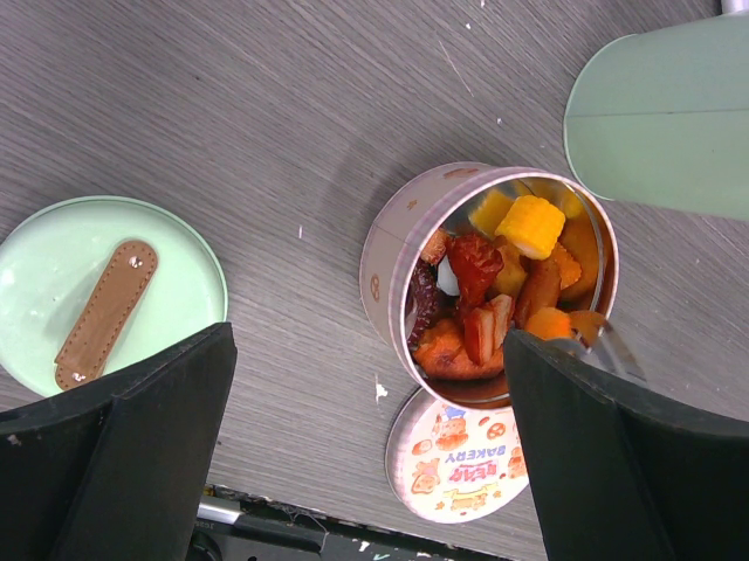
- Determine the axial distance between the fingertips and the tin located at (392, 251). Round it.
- Looking down the gripper's axis, the fingertips are behind the tin located at (392, 251) by 8 centimeters.
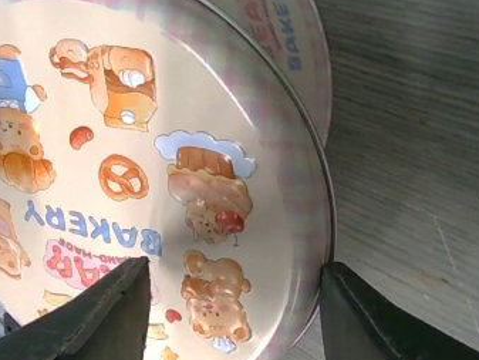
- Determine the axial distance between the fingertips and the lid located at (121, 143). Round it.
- Looking down the gripper's axis, the fingertips are behind the lid located at (121, 143) by 2 centimeters.
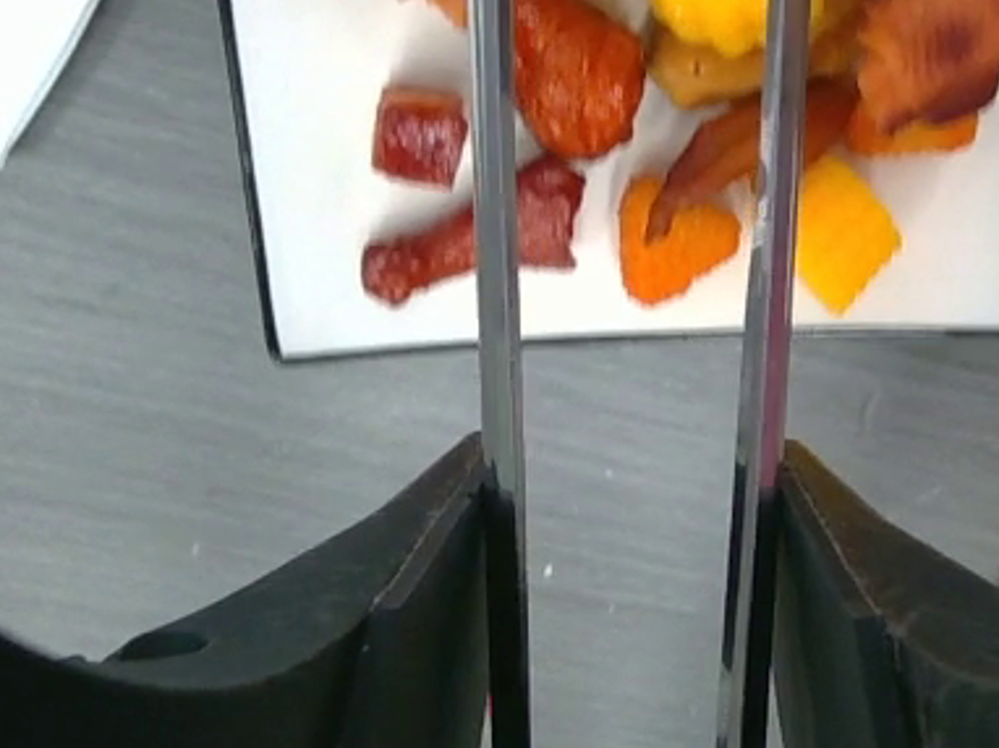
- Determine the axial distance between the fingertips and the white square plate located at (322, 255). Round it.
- Looking down the gripper's axis, the fingertips are behind the white square plate located at (322, 255) by 11 centimeters.
